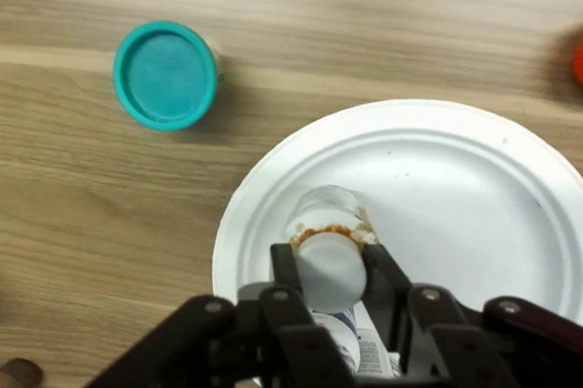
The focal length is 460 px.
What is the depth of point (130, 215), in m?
0.306
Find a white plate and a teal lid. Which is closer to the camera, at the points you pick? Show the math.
White plate: pixel (477, 198), depth ~ 26.2 cm
Teal lid: pixel (164, 69), depth ~ 22.3 cm
Compare the depths: 22.3 < 26.2
Answer: teal lid
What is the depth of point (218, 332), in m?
0.113
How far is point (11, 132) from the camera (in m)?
0.304
